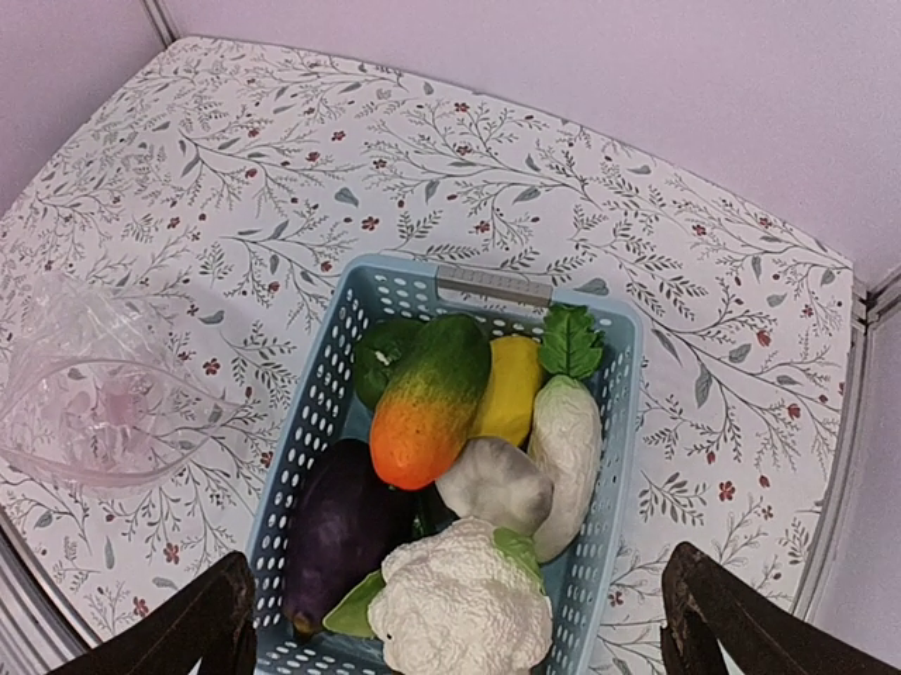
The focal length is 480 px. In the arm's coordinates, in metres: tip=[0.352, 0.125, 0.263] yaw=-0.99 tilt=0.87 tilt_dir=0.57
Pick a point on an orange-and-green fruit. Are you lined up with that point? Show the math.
Orange-and-green fruit: at (427, 402)
Going straight down, the gripper lands at: (455, 562)
Error right in the picture ≈ -0.014 m
Error up in the picture ≈ 0.086 m
Picture right, in the arm's axes = (cos(yaw), sin(yaw)) = (cos(-0.99), sin(-0.99)) = (0.549, -0.836)
Picture up, in the arm's axes = (-sin(yaw), cos(yaw)) = (0.836, 0.549)
Move = error right × picture right + error up × picture up = -0.014 × (0.549, -0.836) + 0.086 × (0.836, 0.549) = (0.064, 0.059) m
New position = tip + move = (0.352, 0.125) + (0.064, 0.059) = (0.416, 0.184) m
Distance to move = √(0.064² + 0.059²) = 0.087 m
Lined up (within 0.02 m)? 0.087 ≥ 0.02, so no
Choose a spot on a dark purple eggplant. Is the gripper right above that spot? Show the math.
Dark purple eggplant: at (338, 529)
Going straight down, the gripper lands at: (455, 562)
Error right in the picture ≈ -0.069 m
Error up in the picture ≈ 0.018 m
Picture right, in the arm's axes = (cos(yaw), sin(yaw)) = (cos(-0.99), sin(-0.99)) = (0.549, -0.836)
Picture up, in the arm's axes = (-sin(yaw), cos(yaw)) = (0.836, 0.549)
Move = error right × picture right + error up × picture up = -0.069 × (0.549, -0.836) + 0.018 × (0.836, 0.549) = (-0.023, 0.068) m
New position = tip + move = (0.352, 0.125) + (-0.023, 0.068) = (0.329, 0.193) m
Distance to move = √((-0.023)² + 0.068²) = 0.072 m
Lined up (within 0.02 m)? 0.072 ≥ 0.02, so no
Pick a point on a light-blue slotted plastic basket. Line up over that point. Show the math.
Light-blue slotted plastic basket: at (309, 429)
Going straight down, the gripper lands at: (455, 562)
Error right in the picture ≈ -0.096 m
Error up in the picture ≈ 0.085 m
Picture right, in the arm's axes = (cos(yaw), sin(yaw)) = (cos(-0.99), sin(-0.99)) = (0.549, -0.836)
Picture up, in the arm's axes = (-sin(yaw), cos(yaw)) = (0.836, 0.549)
Move = error right × picture right + error up × picture up = -0.096 × (0.549, -0.836) + 0.085 × (0.836, 0.549) = (0.018, 0.127) m
New position = tip + move = (0.352, 0.125) + (0.018, 0.127) = (0.370, 0.252) m
Distance to move = √(0.018² + 0.127²) = 0.128 m
Lined up to begin with (within 0.02 m)? 0.128 ≥ 0.02, so no
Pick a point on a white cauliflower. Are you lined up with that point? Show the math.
White cauliflower: at (458, 605)
Going straight down, the gripper lands at: (455, 562)
Error right in the picture ≈ 0.000 m
Error up in the picture ≈ -0.023 m
Picture right, in the arm's axes = (cos(yaw), sin(yaw)) = (cos(-0.99), sin(-0.99)) = (0.549, -0.836)
Picture up, in the arm's axes = (-sin(yaw), cos(yaw)) = (0.836, 0.549)
Move = error right × picture right + error up × picture up = 0.000 × (0.549, -0.836) + (-0.023) × (0.836, 0.549) = (-0.019, -0.013) m
New position = tip + move = (0.352, 0.125) + (-0.019, -0.013) = (0.333, 0.112) m
Distance to move = √((-0.019)² + (-0.013)²) = 0.023 m
Lined up (within 0.02 m)? 0.023 ≥ 0.02, so no
